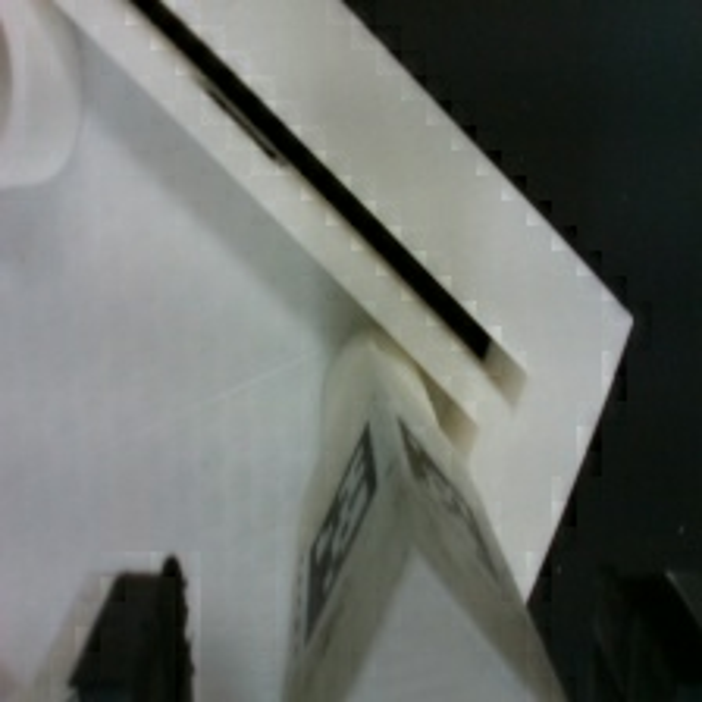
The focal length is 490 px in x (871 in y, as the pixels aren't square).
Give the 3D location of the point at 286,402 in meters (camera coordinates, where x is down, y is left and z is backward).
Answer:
(0.010, 0.022, -0.154)

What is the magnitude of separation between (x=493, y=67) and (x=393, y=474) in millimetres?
96

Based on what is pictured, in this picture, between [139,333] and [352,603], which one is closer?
[352,603]

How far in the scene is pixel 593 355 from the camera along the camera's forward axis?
0.417 feet

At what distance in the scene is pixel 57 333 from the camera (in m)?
0.15

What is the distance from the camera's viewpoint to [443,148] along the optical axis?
120 mm

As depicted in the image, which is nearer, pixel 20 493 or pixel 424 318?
pixel 424 318

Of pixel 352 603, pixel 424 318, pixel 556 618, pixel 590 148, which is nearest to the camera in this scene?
pixel 352 603

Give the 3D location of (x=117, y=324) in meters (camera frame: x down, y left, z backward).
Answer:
(-0.004, 0.072, -0.150)

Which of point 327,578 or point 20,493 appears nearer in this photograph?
point 327,578

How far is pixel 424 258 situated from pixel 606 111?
0.221ft

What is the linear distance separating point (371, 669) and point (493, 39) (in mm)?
115

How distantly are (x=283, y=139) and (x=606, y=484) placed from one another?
0.12 meters

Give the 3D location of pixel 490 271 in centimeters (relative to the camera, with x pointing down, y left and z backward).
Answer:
(-1.0, -3.4, -12.4)

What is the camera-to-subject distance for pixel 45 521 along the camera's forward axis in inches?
6.23

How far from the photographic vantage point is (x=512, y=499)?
0.431 feet

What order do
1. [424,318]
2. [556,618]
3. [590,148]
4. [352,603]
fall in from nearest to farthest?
1. [352,603]
2. [424,318]
3. [590,148]
4. [556,618]

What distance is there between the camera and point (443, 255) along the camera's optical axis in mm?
123

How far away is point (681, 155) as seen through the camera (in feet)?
0.49

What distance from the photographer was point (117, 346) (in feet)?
0.50

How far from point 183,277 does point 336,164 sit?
2.24 inches

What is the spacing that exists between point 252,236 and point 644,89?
11.8 cm

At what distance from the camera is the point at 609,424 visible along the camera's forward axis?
0.16 metres
